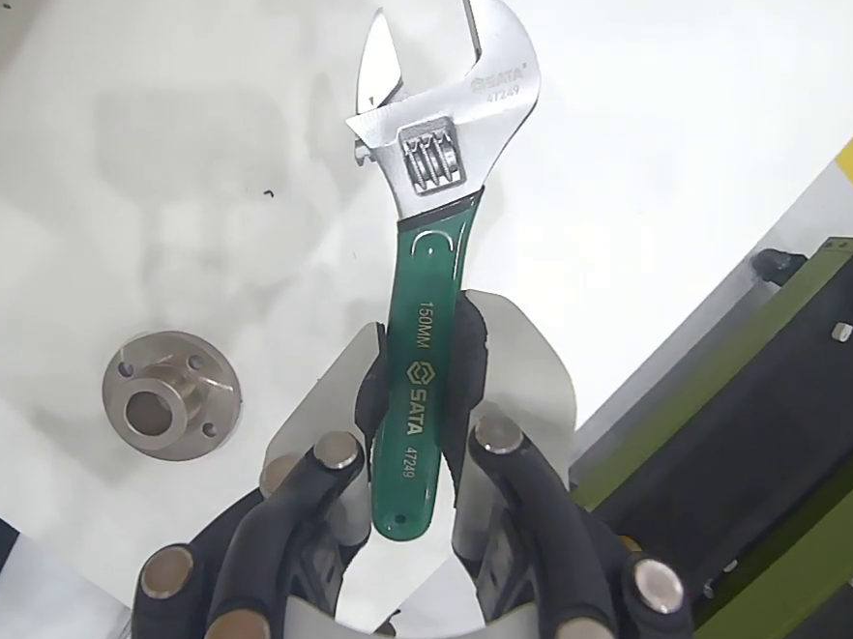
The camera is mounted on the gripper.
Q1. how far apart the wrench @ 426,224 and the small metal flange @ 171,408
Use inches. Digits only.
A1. 5.3

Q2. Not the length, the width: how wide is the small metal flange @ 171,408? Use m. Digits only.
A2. 0.057

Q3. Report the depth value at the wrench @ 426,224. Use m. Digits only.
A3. 0.108

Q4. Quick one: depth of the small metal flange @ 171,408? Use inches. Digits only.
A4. 7.1

